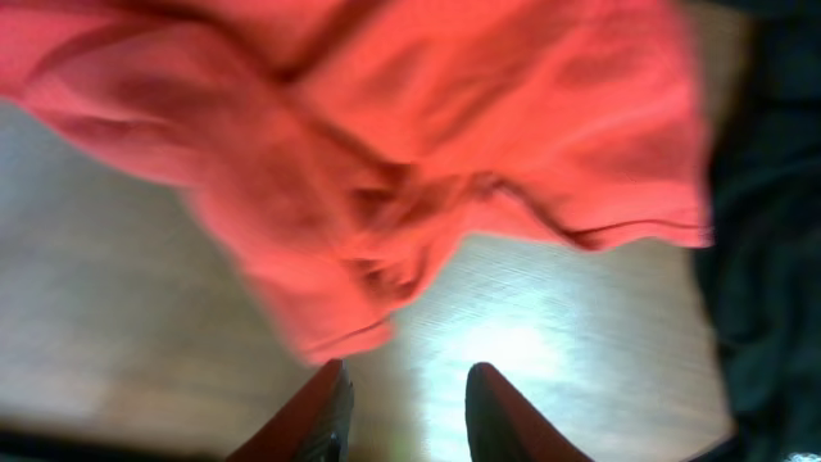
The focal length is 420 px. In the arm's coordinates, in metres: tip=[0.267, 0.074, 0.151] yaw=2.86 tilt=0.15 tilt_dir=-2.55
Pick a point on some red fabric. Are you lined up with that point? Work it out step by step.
Red fabric: pixel (363, 128)
Going straight down, the gripper lands at: (383, 213)
Error right in the picture ≈ -0.010 m
Error up in the picture ≈ 0.045 m
Picture right, in the arm's axes = (cos(yaw), sin(yaw)) = (cos(2.86), sin(2.86)) = (-0.961, 0.278)
Picture up, in the arm's axes = (-sin(yaw), cos(yaw)) = (-0.278, -0.961)
Move = error right * picture right + error up * picture up = -0.010 * (-0.961, 0.278) + 0.045 * (-0.278, -0.961) = (-0.003, -0.046) m
Goal = tip + move = (0.267, 0.074) + (-0.003, -0.046) = (0.264, 0.028) m
Length of the move = sqrt((-0.003)^2 + (-0.046)^2) = 0.046 m
Lined up (within 0.02 m)? 0.046 >= 0.02, so no
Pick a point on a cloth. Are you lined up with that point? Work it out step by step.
Cloth: pixel (760, 267)
Going straight down, the gripper lands at: (383, 213)
Error right in the picture ≈ 0.234 m
Error up in the picture ≈ -0.039 m
Picture right, in the arm's axes = (cos(yaw), sin(yaw)) = (cos(2.86), sin(2.86)) = (-0.961, 0.278)
Picture up, in the arm's axes = (-sin(yaw), cos(yaw)) = (-0.278, -0.961)
Move = error right * picture right + error up * picture up = 0.234 * (-0.961, 0.278) + (-0.039) * (-0.278, -0.961) = (-0.214, 0.103) m
Goal = tip + move = (0.267, 0.074) + (-0.214, 0.103) = (0.053, 0.177) m
Length of the move = sqrt((-0.214)^2 + 0.103^2) = 0.237 m
Lined up (within 0.02 m)? 0.237 >= 0.02, so no
